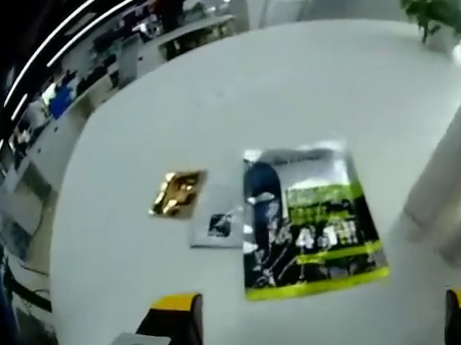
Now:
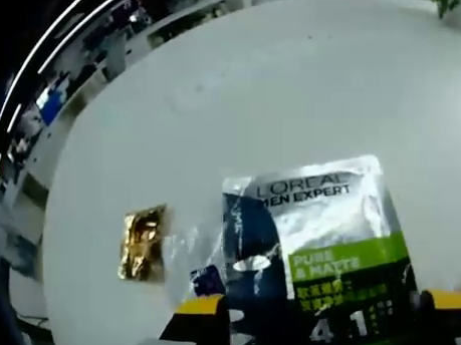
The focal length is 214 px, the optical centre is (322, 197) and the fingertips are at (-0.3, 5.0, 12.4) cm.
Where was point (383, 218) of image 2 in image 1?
[347, 174]
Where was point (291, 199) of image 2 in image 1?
[288, 161]
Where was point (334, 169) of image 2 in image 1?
[317, 146]
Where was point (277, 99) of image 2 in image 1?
[281, 104]
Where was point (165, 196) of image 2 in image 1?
[195, 161]
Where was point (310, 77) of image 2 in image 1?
[307, 89]
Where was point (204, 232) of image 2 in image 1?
[229, 184]
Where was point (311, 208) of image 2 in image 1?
[301, 166]
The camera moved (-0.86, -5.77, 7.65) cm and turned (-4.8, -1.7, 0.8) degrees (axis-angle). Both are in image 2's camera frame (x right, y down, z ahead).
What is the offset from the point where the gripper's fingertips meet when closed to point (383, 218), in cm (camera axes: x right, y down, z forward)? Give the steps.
In image 1: (347, 174)
Lens distortion: small
With the camera's turn undone = (347, 174) rotated by (4.8, 1.7, -0.8) degrees = (353, 155)
Disparity in y = 155 - 218 = -63 px
Pixels from centre = 155 - 197 = -42 px
Depth = (focal length · move down - pixels from centre · move ahead) / disparity = (214 · (-5.77) - (-42) · 7.65) / (-63) = (-1234.78 - (-321.3)) / (-63) = -913.48 / (-63) = 14.5 cm
Right of the camera = (x - centre x) · depth / focal length = (383 - 322) · 14.5 / 214 = 4.1 cm
Down from the camera = (y - centre y) · depth / focal length = (218 - 197) · 14.5 / 214 = 1.4 cm
Offset = (right, down, depth) - fingertips = (4.1, 1.4, 14.5) - (-0.3, 5.0, 12.4) = (4.4, -3.6, 2.1) cm
Between the fingers? no
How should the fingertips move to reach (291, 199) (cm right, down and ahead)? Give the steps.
In image 1: (288, 161)
Lens distortion: small
With the camera's turn undone = (288, 161) rotated by (4.8, 1.7, -0.8) degrees = (293, 143)
Disparity in y = 143 - 199 = -56 px
Pixels from centre = 143 - 197 = -54 px
Depth = (focal length · move down - pixels from centre · move ahead) / disparity = (214 · (-5.77) - (-54) · 7.65) / (-56) = (-1234.78 - (-413.1)) / (-56) = -821.68 / (-56) = 14.7 cm
Right of the camera = (x - centre x) · depth / focal length = (291 - 322) · 14.7 / 214 = -2.1 cm
Down from the camera = (y - centre y) · depth / focal length = (199 - 197) · 14.7 / 214 = 0.1 cm
Offset = (right, down, depth) - fingertips = (-2.1, 0.1, 14.7) - (-0.3, 5.0, 12.4) = (-1.8, -4.9, 2.3) cm
Between the fingers? no
